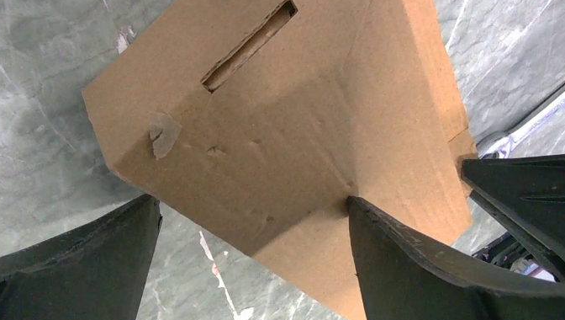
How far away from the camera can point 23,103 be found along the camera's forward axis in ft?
0.371

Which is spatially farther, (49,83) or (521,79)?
(521,79)

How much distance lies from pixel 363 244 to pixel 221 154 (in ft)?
0.192

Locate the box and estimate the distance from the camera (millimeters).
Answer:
[290,107], 106 millimeters

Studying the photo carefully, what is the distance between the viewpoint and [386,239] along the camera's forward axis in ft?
0.333

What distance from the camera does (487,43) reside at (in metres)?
0.222

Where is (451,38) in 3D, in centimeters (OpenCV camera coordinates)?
(9.3, -6.7, 20.3)

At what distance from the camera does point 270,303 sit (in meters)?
0.245

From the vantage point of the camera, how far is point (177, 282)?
0.190 m

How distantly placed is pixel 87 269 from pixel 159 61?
5.8cm

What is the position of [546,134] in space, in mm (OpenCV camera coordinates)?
(238, -23, 334)

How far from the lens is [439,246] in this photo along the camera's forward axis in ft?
0.309

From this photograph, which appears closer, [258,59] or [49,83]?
[258,59]

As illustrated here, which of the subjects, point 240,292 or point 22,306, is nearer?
point 22,306

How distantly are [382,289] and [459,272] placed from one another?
0.034 meters

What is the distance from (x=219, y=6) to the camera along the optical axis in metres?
0.102

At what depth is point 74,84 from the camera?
11.9 centimetres

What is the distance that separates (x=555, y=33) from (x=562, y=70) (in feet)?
0.155
